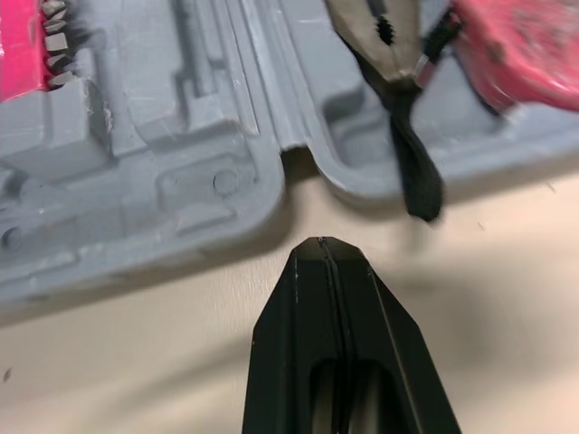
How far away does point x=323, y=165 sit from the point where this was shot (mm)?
About 96 mm

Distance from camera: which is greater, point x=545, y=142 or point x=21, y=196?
Point x=21, y=196

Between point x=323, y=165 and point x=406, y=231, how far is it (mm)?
About 35 mm

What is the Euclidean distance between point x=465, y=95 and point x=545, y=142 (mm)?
About 33 mm

